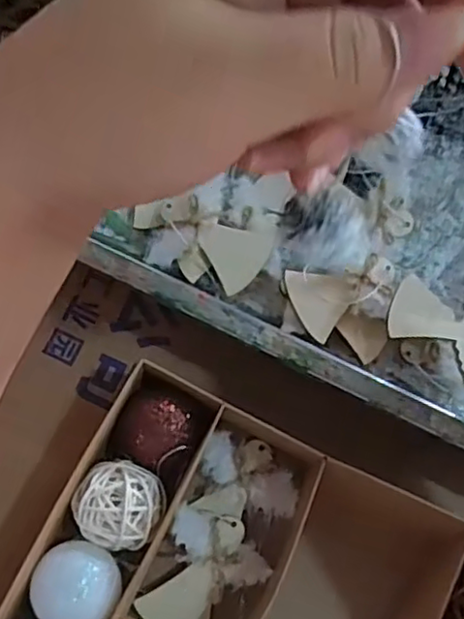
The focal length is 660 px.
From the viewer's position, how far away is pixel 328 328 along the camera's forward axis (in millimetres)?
330

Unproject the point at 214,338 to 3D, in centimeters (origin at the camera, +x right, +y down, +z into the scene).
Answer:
(-0.9, 1.5, 33.8)

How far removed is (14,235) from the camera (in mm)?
181

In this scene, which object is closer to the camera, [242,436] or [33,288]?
[33,288]

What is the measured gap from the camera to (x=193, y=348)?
1.104 ft

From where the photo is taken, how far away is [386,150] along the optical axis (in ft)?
0.723

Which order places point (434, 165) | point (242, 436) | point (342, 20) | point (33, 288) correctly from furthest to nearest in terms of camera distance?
point (434, 165), point (242, 436), point (33, 288), point (342, 20)

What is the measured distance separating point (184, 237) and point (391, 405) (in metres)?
0.130

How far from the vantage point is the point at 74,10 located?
0.148 meters

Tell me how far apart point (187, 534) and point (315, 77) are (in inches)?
8.71

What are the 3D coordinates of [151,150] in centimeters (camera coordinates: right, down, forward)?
(-1.9, -3.6, 15.4)

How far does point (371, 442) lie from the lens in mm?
324

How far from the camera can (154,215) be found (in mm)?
349

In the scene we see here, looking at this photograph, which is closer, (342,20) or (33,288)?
(342,20)

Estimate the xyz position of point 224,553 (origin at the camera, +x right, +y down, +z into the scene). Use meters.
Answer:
(-0.003, 0.111, 0.295)

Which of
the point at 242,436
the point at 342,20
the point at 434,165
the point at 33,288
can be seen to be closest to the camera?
the point at 342,20

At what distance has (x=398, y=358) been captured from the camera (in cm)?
34.2

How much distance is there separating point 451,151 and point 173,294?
194 millimetres

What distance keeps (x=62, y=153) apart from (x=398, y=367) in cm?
23.1

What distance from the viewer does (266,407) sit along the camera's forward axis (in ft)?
1.092

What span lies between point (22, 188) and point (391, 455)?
0.229 m

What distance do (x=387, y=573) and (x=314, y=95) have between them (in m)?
0.244

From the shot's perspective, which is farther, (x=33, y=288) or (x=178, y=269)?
(x=178, y=269)
